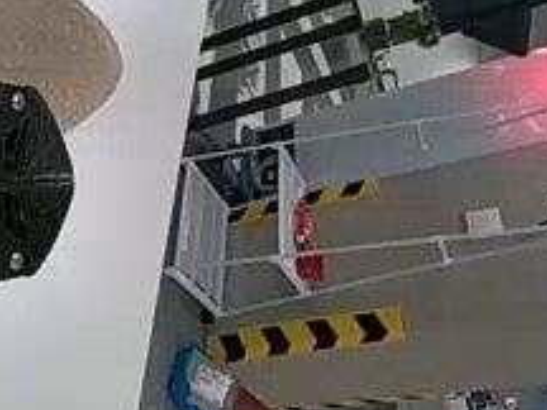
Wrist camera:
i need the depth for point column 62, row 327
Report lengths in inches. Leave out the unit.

14.9

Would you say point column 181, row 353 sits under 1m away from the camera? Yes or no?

no

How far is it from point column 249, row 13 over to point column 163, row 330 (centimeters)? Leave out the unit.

283.7

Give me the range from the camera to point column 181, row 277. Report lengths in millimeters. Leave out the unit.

2080

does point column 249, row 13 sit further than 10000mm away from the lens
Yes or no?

no

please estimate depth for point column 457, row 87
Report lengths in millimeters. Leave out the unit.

2551

